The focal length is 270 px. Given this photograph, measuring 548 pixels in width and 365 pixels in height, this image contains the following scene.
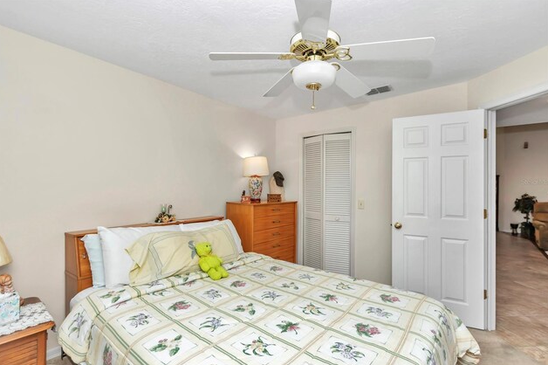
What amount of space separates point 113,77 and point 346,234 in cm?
321

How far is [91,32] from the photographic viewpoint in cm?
190

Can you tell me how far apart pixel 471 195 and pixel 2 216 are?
3.83 metres

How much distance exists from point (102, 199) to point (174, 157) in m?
0.81

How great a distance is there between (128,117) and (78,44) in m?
0.66

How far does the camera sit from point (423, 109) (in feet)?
9.98

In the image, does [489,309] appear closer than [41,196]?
No

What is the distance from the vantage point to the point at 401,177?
2840 mm

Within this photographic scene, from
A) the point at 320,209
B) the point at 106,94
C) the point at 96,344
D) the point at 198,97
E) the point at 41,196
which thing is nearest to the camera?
the point at 96,344

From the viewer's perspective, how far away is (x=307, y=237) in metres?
4.04

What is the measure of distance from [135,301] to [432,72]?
310 centimetres

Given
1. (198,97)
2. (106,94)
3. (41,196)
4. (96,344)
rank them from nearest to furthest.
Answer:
(96,344), (41,196), (106,94), (198,97)

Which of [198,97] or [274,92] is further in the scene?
[198,97]

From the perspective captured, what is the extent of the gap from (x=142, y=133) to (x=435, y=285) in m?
3.30

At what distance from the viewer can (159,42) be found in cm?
201

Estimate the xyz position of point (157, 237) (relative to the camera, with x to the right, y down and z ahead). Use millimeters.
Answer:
(-924, 432, 2116)

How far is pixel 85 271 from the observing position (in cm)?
203

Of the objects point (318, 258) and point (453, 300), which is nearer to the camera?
point (453, 300)

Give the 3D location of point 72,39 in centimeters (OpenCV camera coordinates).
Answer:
(-151, -107, 199)

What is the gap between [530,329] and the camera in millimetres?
2528

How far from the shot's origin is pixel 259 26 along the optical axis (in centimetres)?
177

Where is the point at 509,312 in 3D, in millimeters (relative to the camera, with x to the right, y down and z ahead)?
(2528, 1392, 2882)

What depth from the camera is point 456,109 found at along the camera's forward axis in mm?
2875
